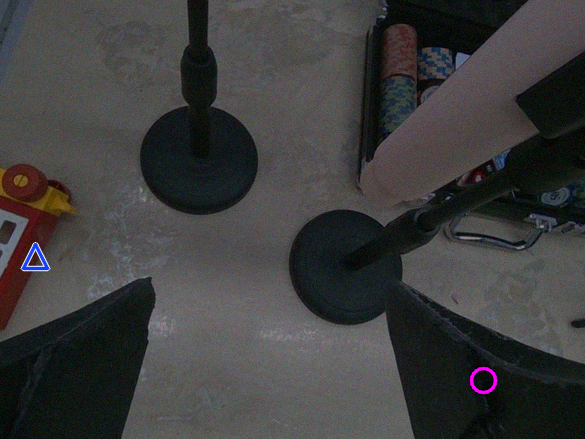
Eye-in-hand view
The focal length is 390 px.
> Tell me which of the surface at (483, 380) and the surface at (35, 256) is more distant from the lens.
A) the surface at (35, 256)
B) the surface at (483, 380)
A
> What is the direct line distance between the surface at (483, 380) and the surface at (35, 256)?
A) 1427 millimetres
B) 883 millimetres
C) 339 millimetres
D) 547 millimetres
C
